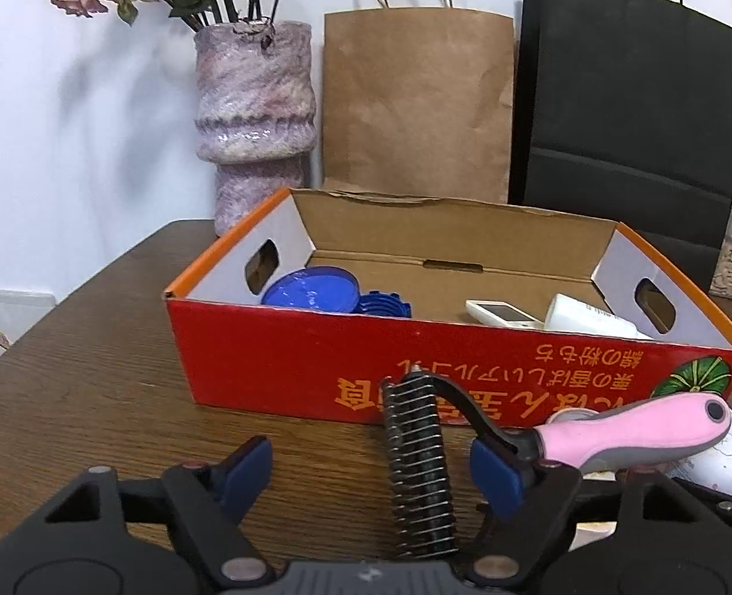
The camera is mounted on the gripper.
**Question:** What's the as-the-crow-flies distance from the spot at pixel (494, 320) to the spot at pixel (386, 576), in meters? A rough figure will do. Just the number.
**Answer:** 0.25

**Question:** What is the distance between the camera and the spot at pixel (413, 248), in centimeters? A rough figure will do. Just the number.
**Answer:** 41

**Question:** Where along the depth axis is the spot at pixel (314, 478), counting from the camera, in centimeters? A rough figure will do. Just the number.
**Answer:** 19

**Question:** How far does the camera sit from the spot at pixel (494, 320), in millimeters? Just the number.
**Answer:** 287

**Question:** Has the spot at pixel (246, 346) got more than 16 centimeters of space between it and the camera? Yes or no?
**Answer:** Yes

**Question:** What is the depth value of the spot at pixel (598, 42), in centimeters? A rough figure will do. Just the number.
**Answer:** 32

